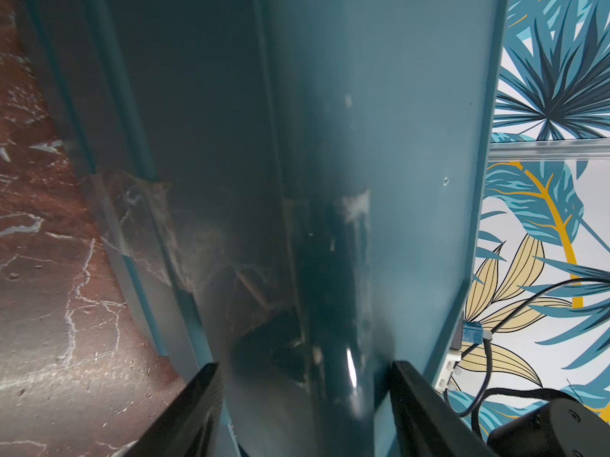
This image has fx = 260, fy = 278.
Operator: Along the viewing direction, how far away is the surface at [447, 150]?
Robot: roughly 10.5 cm
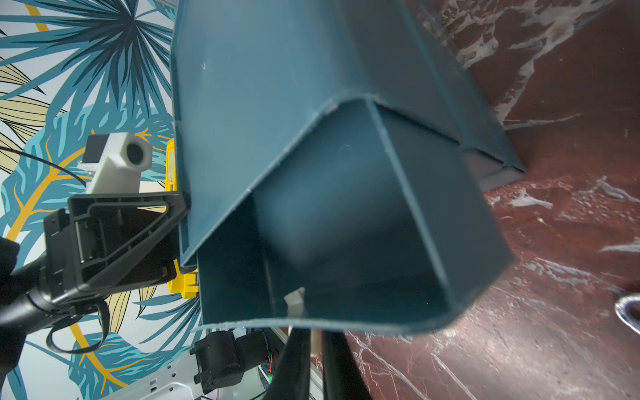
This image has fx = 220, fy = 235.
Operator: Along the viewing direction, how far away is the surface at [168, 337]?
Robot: roughly 67.5 cm
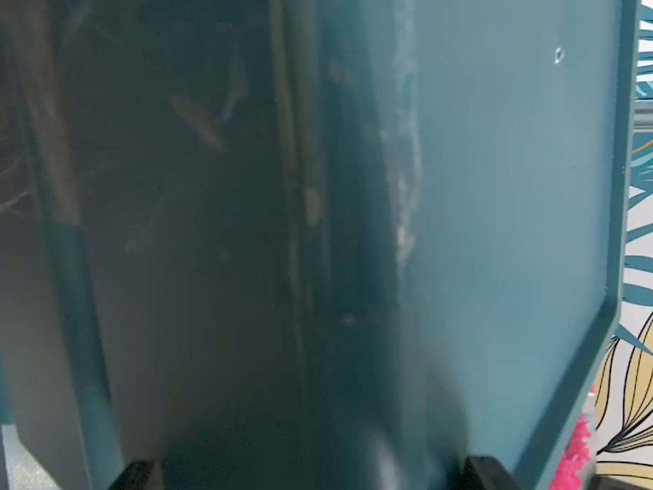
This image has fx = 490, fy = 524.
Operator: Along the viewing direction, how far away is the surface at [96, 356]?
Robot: roughly 10.0 cm
